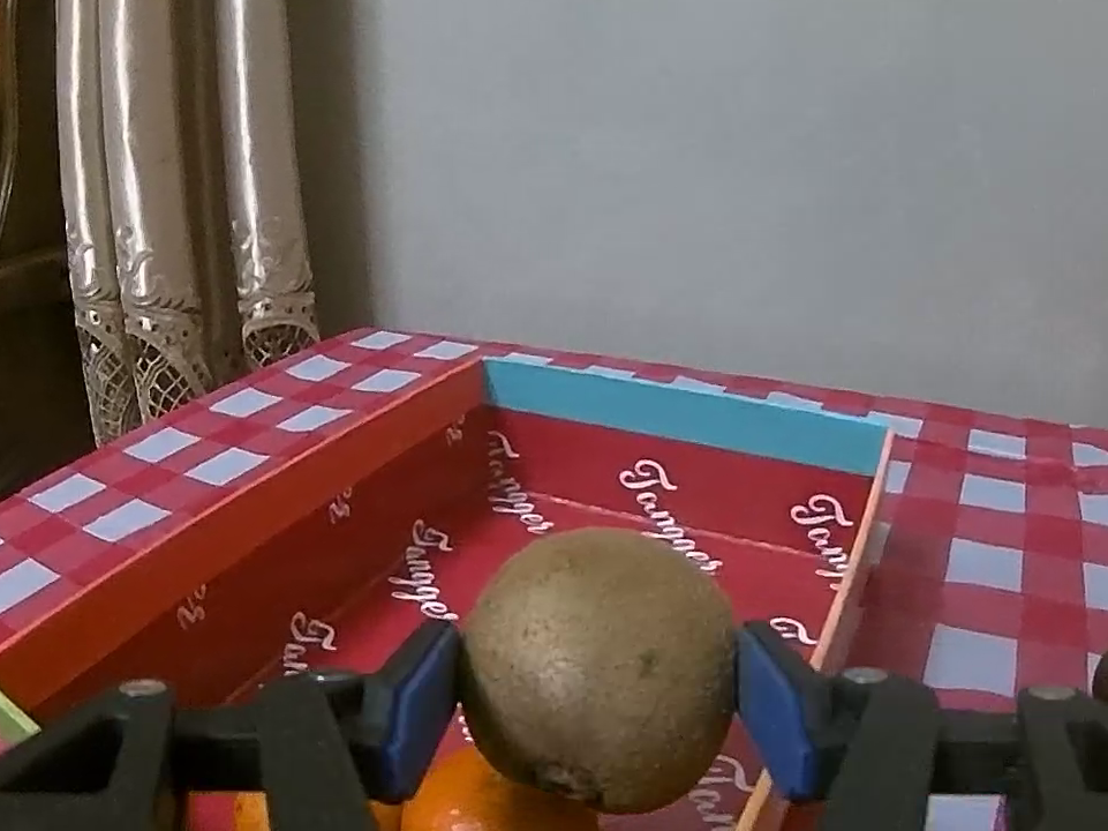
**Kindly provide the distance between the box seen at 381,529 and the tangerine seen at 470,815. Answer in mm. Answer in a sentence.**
A string stretched from the box seen at 381,529 to the tangerine seen at 470,815 would measure 157 millimetres.

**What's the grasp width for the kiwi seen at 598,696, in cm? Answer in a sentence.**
The kiwi seen at 598,696 is roughly 3.8 centimetres across.

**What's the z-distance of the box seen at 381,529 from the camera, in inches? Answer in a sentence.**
The distance from the camera to the box seen at 381,529 is 11.9 inches.

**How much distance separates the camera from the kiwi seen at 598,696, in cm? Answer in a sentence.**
The kiwi seen at 598,696 has a depth from the camera of 11.1 centimetres.

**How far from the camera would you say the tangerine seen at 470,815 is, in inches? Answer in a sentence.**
The tangerine seen at 470,815 lies at roughly 6.3 inches from the camera.

